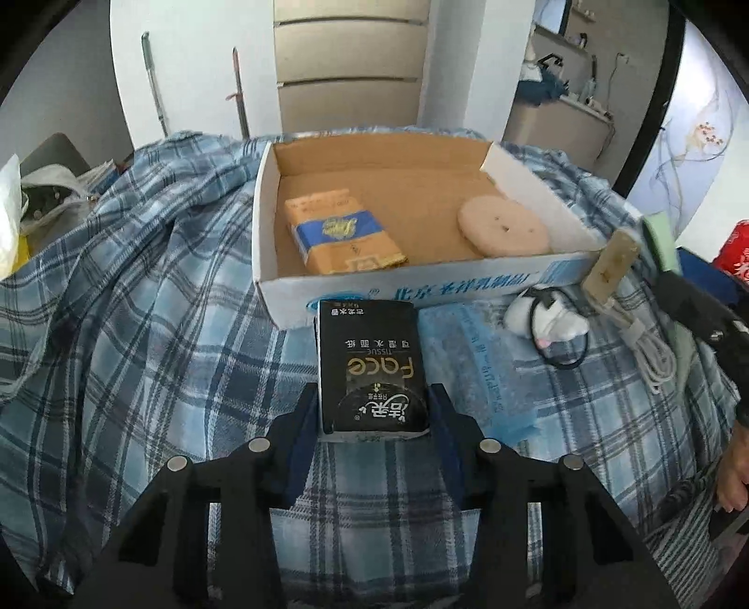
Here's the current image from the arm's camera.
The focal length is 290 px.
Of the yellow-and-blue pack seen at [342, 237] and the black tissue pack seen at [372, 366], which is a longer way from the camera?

The yellow-and-blue pack.

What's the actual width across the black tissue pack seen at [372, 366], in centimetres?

4.5 cm.

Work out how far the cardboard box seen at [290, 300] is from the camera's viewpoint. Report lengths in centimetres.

13.0 cm.

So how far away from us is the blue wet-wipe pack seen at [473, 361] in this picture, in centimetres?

12.1 cm.

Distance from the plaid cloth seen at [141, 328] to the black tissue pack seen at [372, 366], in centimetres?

16.2 cm.

